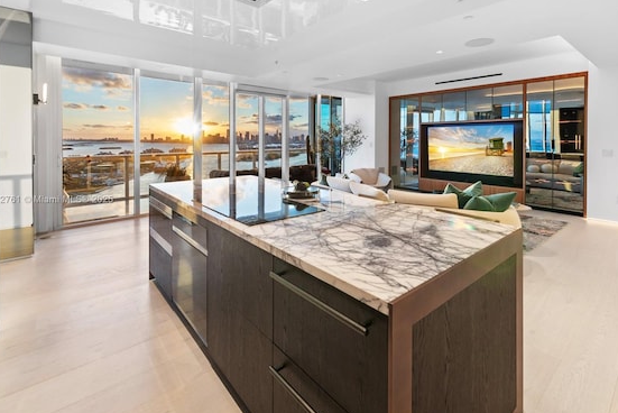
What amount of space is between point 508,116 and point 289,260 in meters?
6.91

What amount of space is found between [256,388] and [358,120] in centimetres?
827

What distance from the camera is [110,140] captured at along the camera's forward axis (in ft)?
19.8

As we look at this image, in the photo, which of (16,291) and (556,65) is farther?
(556,65)

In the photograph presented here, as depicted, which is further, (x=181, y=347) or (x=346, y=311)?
(x=181, y=347)

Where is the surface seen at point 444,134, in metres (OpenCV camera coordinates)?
(3.08, -1.64, 7.71)

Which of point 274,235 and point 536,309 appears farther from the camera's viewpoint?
point 536,309

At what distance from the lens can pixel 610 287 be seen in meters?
2.88

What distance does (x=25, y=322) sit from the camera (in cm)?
255

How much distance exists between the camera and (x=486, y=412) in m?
1.26

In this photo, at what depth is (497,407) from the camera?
4.36ft

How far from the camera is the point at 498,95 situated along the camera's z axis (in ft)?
21.9

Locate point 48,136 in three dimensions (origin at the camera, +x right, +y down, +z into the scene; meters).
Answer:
(-3.64, -0.99, 5.11)

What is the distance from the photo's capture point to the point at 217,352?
1.85m

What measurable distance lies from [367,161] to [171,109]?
15.3 ft

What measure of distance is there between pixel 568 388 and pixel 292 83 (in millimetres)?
6907

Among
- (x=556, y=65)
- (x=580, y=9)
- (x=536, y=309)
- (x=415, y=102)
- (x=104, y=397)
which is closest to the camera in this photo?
(x=104, y=397)

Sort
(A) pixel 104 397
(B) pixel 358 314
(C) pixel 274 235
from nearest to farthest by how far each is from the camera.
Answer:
(B) pixel 358 314, (C) pixel 274 235, (A) pixel 104 397

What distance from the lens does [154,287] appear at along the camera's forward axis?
311cm

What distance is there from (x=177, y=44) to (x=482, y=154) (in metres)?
6.00

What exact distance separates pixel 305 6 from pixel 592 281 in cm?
402

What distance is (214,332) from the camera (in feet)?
6.09

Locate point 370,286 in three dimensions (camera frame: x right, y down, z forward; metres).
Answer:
(0.16, 0.21, 0.90)
